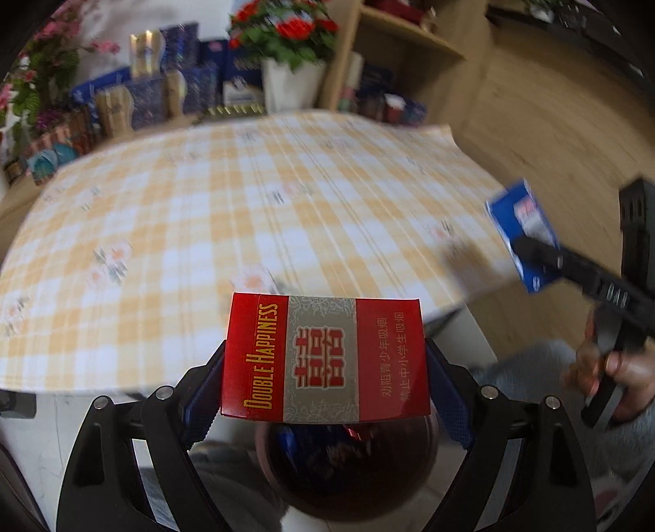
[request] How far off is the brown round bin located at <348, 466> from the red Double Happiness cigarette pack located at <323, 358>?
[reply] 39.5 cm
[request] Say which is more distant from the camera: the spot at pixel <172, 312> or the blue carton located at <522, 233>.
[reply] the spot at pixel <172, 312>
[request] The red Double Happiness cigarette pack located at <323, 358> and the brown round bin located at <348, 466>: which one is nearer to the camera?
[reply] the red Double Happiness cigarette pack
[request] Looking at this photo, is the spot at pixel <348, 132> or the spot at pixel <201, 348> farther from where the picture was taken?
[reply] the spot at pixel <348, 132>
